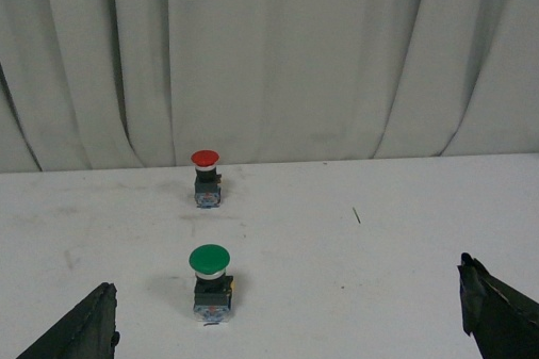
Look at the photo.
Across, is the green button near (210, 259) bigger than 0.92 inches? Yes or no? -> Yes.
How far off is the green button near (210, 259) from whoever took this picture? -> About 15.4 inches.
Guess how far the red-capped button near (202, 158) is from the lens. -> About 22.8 inches.
